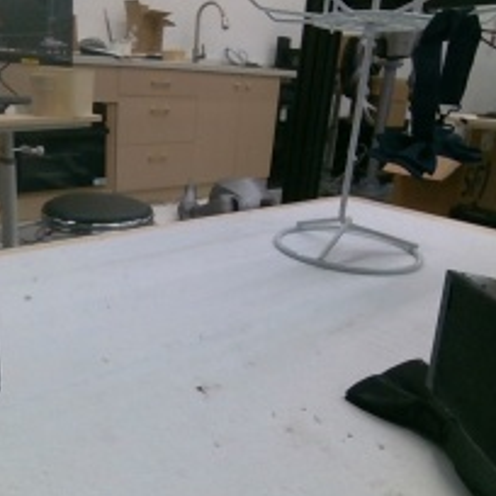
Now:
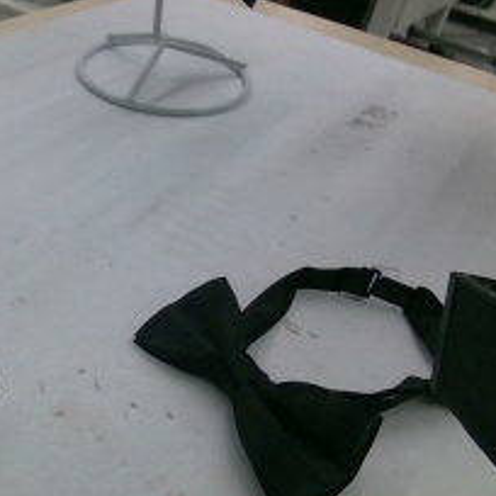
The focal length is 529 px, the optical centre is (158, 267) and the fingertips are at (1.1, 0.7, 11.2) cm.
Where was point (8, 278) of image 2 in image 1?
[238, 350]
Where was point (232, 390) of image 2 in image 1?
[437, 429]
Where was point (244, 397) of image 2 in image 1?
[450, 429]
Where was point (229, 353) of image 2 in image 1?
[432, 401]
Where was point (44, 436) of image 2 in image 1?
[279, 440]
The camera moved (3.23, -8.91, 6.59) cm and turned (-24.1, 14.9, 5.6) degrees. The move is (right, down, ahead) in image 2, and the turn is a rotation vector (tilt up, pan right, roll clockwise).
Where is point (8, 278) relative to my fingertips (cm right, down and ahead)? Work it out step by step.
In image 1: (238, 350)
Lens distortion: small
Without the rotation = (238, 350) rotated by (24.1, -14.9, -5.6) degrees = (95, 121)
Disparity in y = 121 - 278 = -157 px
Pixels from centre = 121 - 267 = -146 px
Depth = (focal length * move down - pixels from centre * move ahead) / disparity = (529 * (-8.91) - (-146) * 6.59) / (-157) = (-4713.39 - (-962.14)) / (-157) = -3751.25 / (-157) = 23.9 cm
Right of the camera = (x - centre x) * depth / focal length = (8 - 158) * 23.9 / 529 = -6.8 cm
Down from the camera = (y - centre y) * depth / focal length = (278 - 267) * 23.9 / 529 = 0.5 cm
From the fingertips = (right, down, depth) - fingertips = (-6.8, 0.5, 23.9) - (1.1, 0.7, 11.2) = (-7.9, -0.2, 12.7) cm
Is that point where the fingertips would close? no
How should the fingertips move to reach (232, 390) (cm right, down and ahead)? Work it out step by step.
In image 1: (437, 429)
Lens distortion: small
Without the rotation = (437, 429) rotated by (24.1, -14.9, -5.6) degrees = (275, 178)
Disparity in y = 178 - 390 = -212 px
Pixels from centre = 178 - 267 = -89 px
Depth = (focal length * move down - pixels from centre * move ahead) / disparity = (529 * (-8.91) - (-89) * 6.59) / (-212) = (-4713.39 - (-586.51)) / (-212) = -4126.88 / (-212) = 19.5 cm
Right of the camera = (x - centre x) * depth / focal length = (232 - 158) * 19.5 / 529 = 2.7 cm
Down from the camera = (y - centre y) * depth / focal length = (390 - 267) * 19.5 / 529 = 4.5 cm
From the fingertips = (right, down, depth) - fingertips = (2.7, 4.5, 19.5) - (1.1, 0.7, 11.2) = (1.6, 3.8, 8.3) cm
Is that point where the fingertips would close? no
